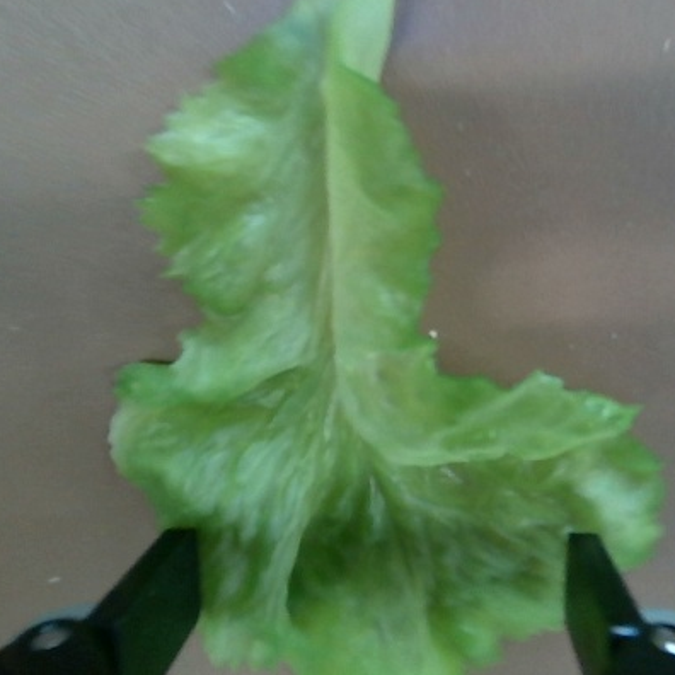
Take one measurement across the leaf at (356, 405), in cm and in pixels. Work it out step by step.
True size ≈ 14.2 cm
Edges: (192, 96), (490, 658)
Size in the image = √((490 - 192)² + (658 - 96)²) = 636 px
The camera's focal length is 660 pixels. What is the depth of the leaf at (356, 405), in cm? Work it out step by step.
Depth = focal length × true size / size in the image = 660 × 14.2 / 636 = 14.7 cm
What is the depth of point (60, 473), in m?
0.156
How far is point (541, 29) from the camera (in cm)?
12.7
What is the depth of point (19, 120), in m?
0.129
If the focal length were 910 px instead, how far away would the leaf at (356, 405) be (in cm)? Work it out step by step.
Depth = focal length × true size / size in the image = 910 × 14.2 / 636 = 20.3 cm
